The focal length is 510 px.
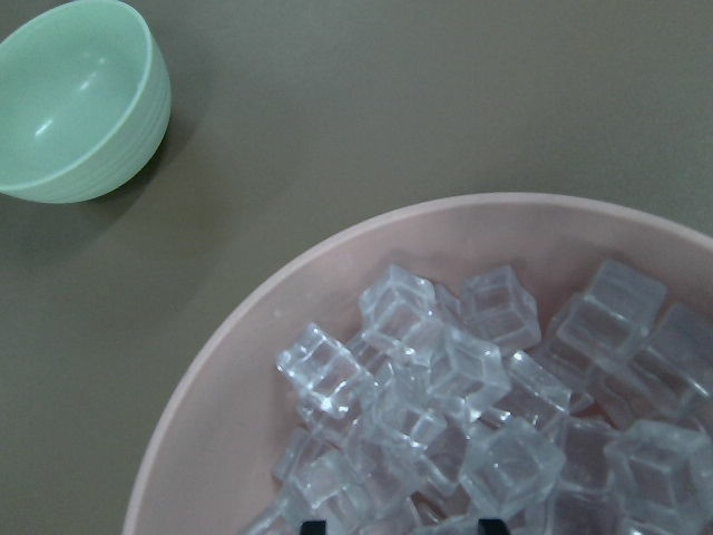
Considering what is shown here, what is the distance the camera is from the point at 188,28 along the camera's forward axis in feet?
1.22

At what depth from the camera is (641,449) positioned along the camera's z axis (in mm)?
148

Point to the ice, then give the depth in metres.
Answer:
(468, 380), 0.169 metres

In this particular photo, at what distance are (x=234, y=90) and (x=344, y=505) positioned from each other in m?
0.27

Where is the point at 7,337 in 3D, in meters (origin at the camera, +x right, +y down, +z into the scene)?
(-0.211, 0.043, 0.309)

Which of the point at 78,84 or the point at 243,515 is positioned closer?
the point at 243,515

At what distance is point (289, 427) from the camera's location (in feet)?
0.63

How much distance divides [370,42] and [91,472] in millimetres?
289

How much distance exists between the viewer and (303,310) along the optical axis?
0.17 m

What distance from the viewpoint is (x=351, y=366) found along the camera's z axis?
179 mm

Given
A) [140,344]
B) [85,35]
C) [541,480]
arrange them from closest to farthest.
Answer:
1. [541,480]
2. [140,344]
3. [85,35]

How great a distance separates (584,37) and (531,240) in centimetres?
18.5

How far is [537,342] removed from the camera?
0.548ft

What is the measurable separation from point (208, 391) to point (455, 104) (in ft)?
0.68

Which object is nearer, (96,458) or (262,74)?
(96,458)

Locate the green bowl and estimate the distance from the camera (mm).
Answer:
[78,106], 348 mm

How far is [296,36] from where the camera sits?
1.111 ft

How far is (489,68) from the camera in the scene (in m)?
0.29

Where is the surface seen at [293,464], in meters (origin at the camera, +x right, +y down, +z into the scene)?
(-0.023, 0.070, 0.183)
